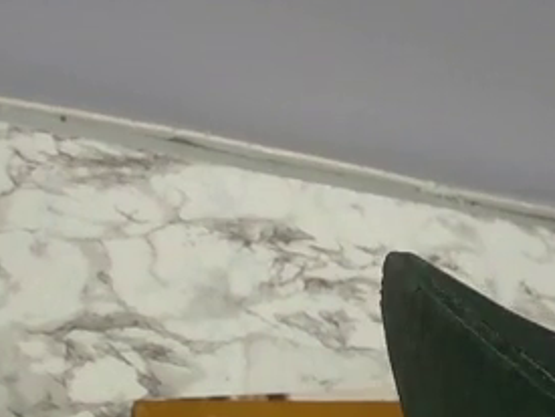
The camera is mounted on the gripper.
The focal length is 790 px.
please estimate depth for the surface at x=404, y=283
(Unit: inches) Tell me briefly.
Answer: The surface at x=404, y=283 lies at roughly 5.5 inches from the camera.
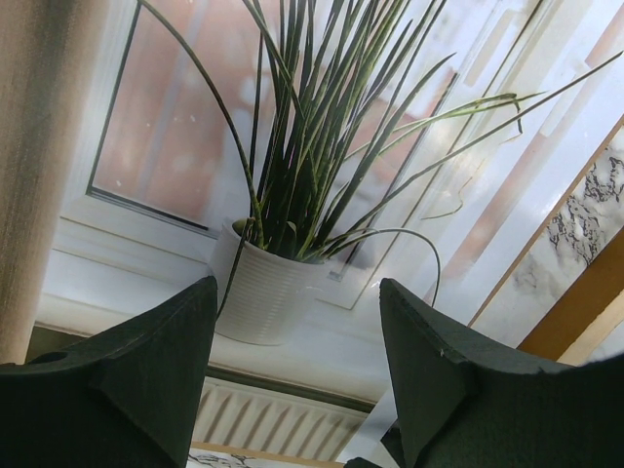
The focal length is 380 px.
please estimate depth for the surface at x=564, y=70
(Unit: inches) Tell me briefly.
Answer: The surface at x=564, y=70 lies at roughly 5.5 inches from the camera.
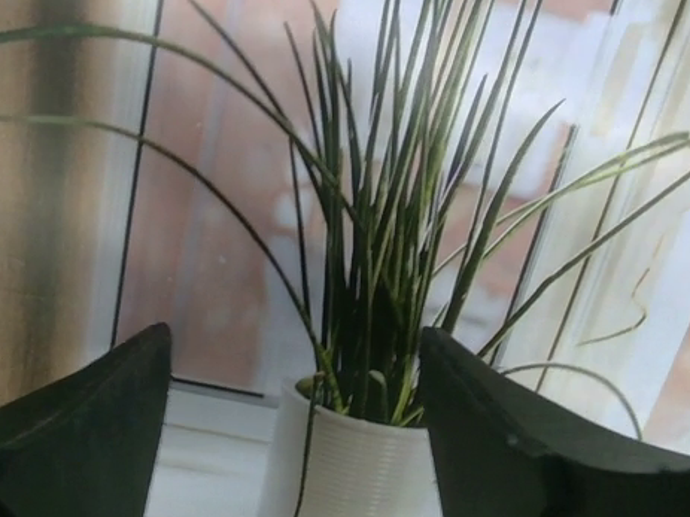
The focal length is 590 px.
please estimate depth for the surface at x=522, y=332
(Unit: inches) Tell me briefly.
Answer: The surface at x=522, y=332 lies at roughly 7.0 inches from the camera.
